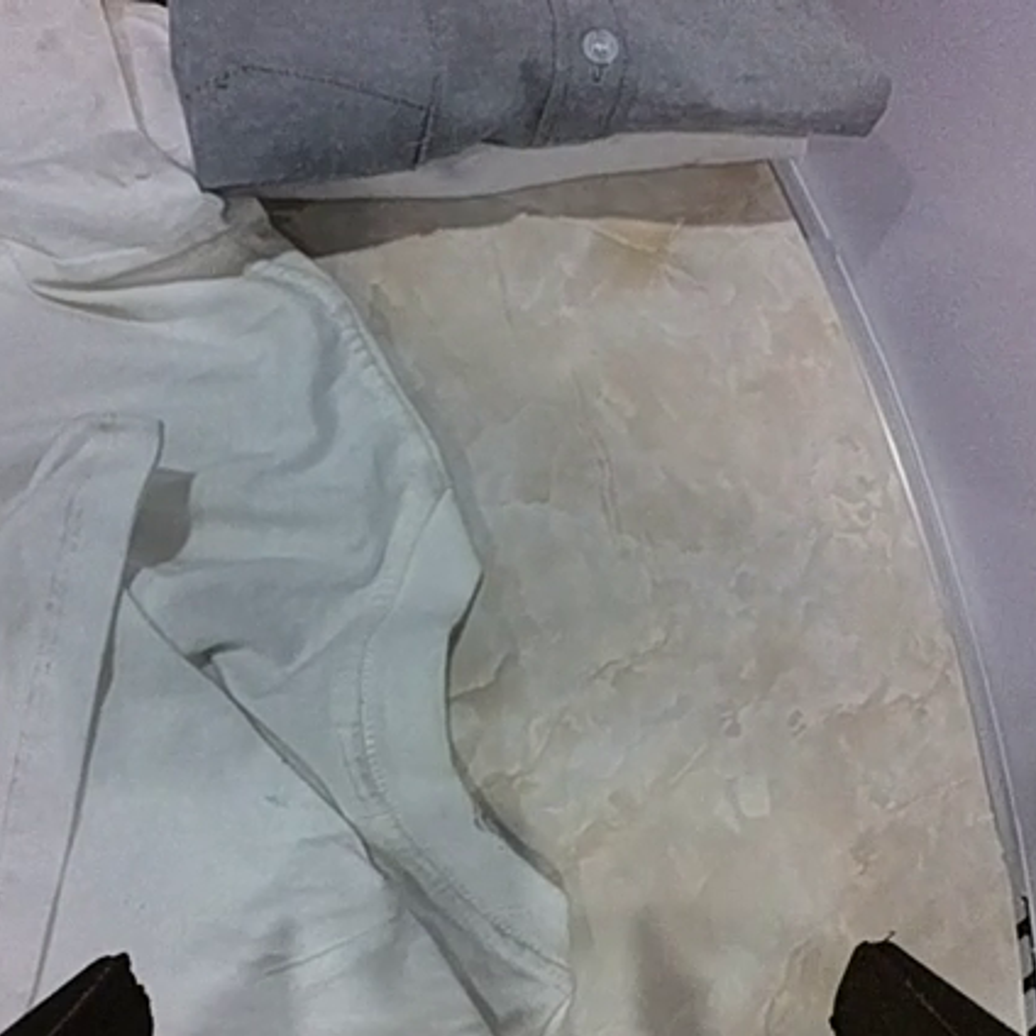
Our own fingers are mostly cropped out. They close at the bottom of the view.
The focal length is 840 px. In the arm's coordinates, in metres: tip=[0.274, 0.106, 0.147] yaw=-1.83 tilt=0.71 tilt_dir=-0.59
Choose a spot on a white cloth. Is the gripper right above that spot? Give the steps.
White cloth: at (86, 563)
Where the gripper would land: (363, 885)
Gap right in the image ~ -0.075 m
Gap up in the image ~ 0.081 m
Image right, in the arm's axes = (cos(yaw), sin(yaw)) = (cos(-1.83), sin(-1.83)) = (-0.256, -0.967)
Image up, in the arm's axes = (-sin(yaw), cos(yaw)) = (0.967, -0.256)
Move = gap right * image right + gap up * image up = -0.075 * (-0.256, -0.967) + 0.081 * (0.967, -0.256) = (0.098, 0.052) m
Goal = tip + move = (0.274, 0.106) + (0.098, 0.052) = (0.372, 0.158) m
Length of the move = sqrt(0.098**2 + 0.052**2) = 0.111 m
Lined up (within 0.02 m)? 0.111 >= 0.02, so no
